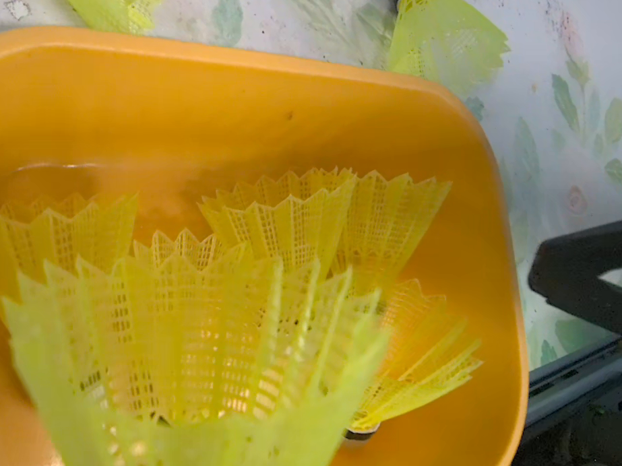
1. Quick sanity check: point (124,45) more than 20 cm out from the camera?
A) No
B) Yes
A
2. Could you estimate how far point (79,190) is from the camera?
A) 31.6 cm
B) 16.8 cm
B
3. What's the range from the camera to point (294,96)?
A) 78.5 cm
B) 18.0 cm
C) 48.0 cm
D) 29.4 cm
B
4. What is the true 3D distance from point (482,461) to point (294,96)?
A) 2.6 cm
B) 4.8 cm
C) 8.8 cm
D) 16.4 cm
D
